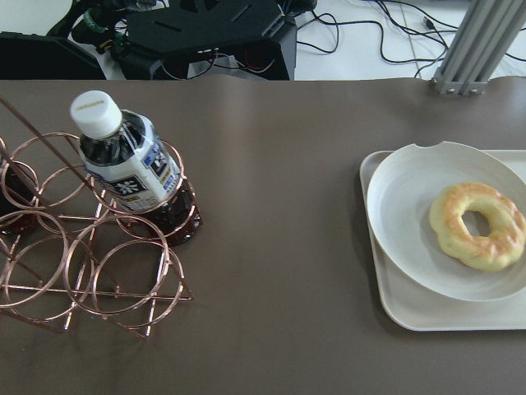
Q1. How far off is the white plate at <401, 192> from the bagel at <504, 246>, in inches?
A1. 4.8 in.

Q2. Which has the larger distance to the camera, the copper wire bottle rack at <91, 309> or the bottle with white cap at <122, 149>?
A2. The copper wire bottle rack.

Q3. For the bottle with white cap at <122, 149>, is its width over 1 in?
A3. Yes.

